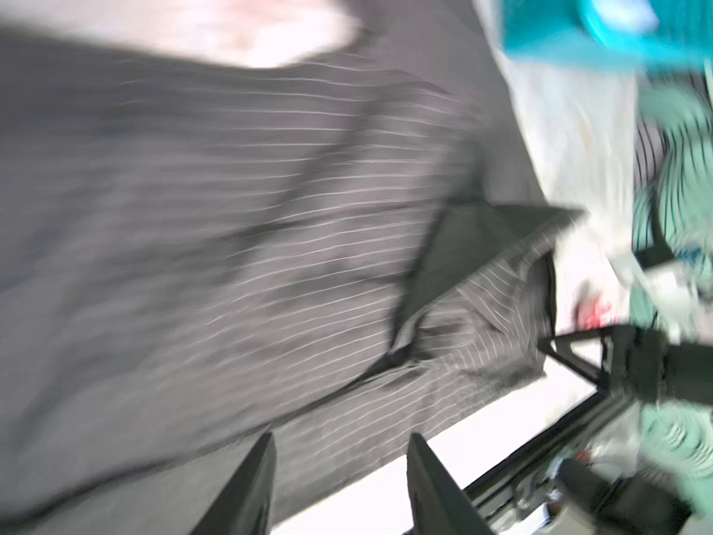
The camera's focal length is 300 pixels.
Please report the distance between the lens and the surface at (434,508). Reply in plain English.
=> Roughly 2.7 inches from the viewpoint.
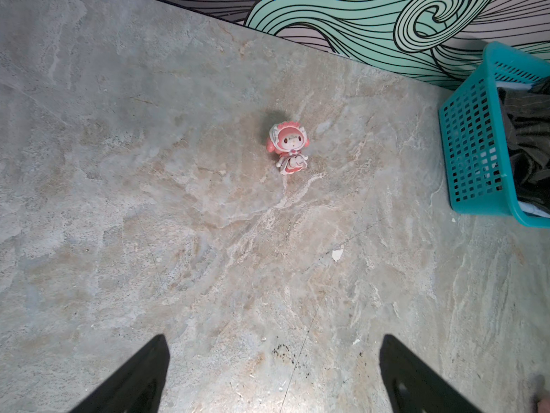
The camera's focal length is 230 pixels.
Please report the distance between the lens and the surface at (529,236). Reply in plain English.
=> Roughly 18.6 inches from the viewpoint.
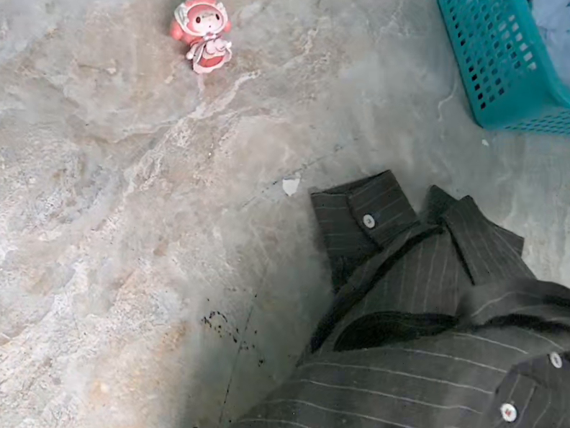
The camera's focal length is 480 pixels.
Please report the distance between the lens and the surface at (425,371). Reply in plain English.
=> Roughly 11.7 inches from the viewpoint.
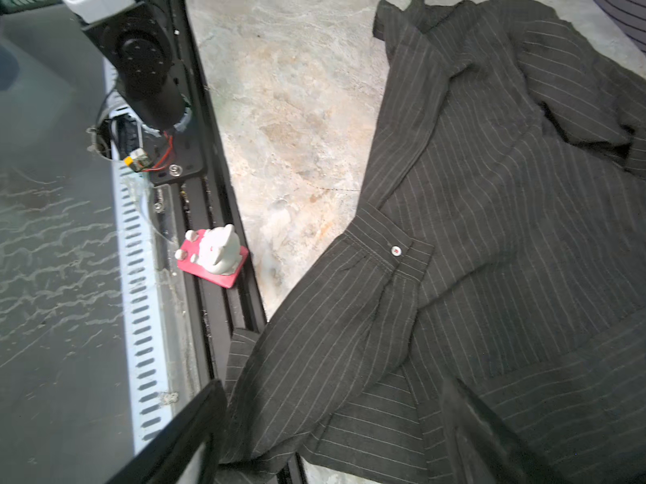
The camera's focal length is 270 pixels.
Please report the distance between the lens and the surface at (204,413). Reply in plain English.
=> Roughly 3.2 inches from the viewpoint.
